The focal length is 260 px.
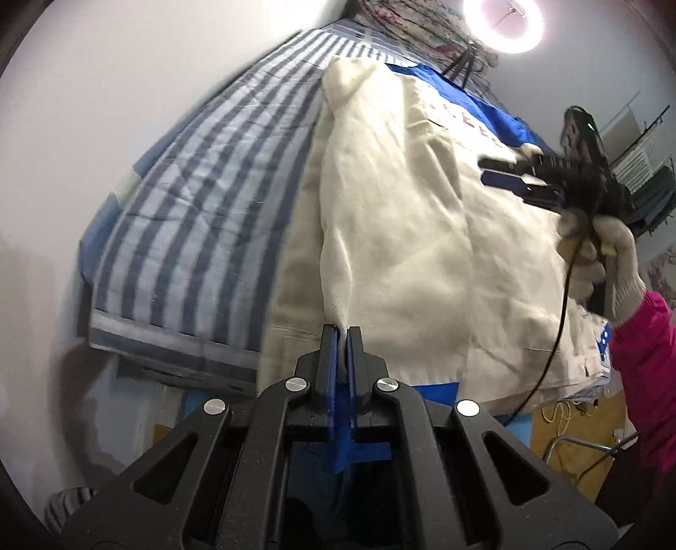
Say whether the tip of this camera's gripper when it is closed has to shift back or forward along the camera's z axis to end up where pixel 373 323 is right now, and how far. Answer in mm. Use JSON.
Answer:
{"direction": "forward", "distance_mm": 30}

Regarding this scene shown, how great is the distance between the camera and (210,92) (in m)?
0.225

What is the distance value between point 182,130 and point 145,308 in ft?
0.568

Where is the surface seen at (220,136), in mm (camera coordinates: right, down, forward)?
(-107, -121, 197)

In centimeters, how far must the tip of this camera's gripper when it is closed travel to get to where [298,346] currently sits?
3.3

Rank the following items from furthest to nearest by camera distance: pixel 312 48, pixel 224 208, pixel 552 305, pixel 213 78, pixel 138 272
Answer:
pixel 312 48 > pixel 552 305 > pixel 213 78 > pixel 224 208 > pixel 138 272

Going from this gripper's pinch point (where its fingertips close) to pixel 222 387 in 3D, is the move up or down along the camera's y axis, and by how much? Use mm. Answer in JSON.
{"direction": "down", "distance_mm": 38}

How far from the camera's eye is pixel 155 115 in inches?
6.26

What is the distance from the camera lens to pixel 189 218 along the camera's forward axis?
0.523 ft

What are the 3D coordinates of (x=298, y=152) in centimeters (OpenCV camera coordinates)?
(-3.8, -11.1, 22.6)

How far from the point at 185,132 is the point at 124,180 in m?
0.071

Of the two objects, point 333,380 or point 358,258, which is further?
point 358,258

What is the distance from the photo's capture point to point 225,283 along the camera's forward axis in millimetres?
154

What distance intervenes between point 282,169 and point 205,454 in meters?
0.212

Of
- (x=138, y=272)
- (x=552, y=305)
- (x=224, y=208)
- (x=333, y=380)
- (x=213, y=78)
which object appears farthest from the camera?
(x=552, y=305)

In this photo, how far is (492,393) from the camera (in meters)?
0.192

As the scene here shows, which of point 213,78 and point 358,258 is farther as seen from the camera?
point 213,78

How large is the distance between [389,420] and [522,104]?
7.383 ft

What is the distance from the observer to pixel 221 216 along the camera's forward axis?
0.171 metres

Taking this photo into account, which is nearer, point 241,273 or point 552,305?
point 241,273

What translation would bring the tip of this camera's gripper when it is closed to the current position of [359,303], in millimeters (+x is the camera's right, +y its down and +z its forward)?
(13, -13, 33)

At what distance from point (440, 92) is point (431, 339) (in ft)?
1.863

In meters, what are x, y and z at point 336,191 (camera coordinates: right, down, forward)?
(-0.001, -0.058, 0.185)

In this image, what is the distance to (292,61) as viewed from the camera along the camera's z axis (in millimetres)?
308

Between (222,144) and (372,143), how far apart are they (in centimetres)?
13.5

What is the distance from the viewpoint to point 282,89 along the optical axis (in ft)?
0.853

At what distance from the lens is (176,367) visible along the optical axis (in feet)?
0.412
